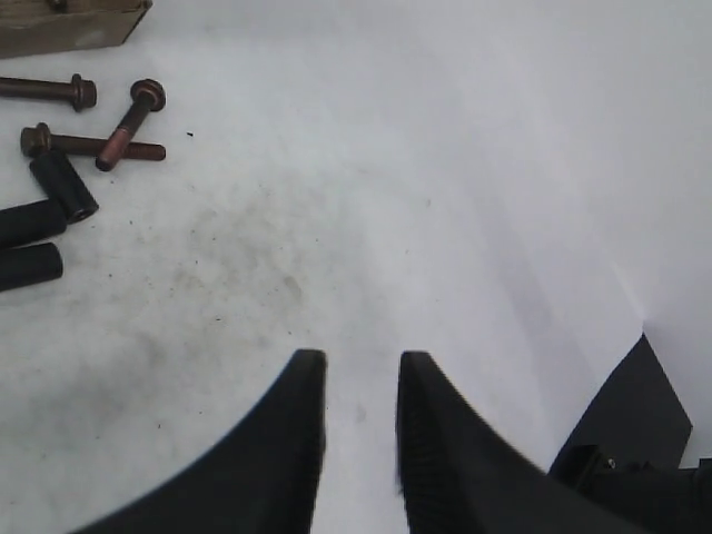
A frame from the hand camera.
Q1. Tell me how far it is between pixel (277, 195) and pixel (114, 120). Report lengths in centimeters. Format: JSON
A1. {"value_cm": 11.1}

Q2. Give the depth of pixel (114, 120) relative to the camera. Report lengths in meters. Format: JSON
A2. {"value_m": 0.318}

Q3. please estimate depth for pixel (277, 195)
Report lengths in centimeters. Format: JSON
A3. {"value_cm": 37.9}

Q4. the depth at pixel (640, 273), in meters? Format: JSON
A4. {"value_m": 0.678}

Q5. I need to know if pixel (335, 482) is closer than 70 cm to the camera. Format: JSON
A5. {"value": true}

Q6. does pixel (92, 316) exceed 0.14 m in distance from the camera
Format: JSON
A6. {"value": true}

